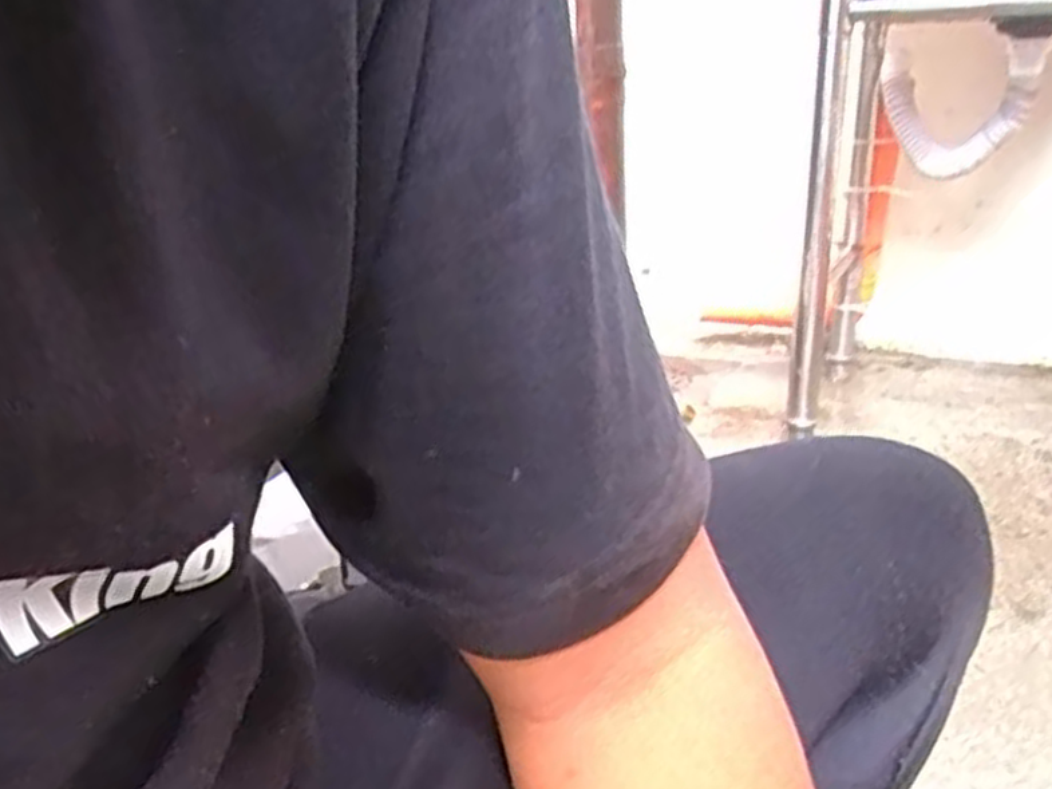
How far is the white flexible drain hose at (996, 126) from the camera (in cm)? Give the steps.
Opposite edges: (879, 79), (1042, 79)
Real size ≈ 21.7 cm
Size in pixels = 1042 − 879 = 163 px
Focal length ≈ 990 px
Depth = focal length × real size ÷ size in pixels = 990 × 21.7 ÷ 163 = 131.8 cm
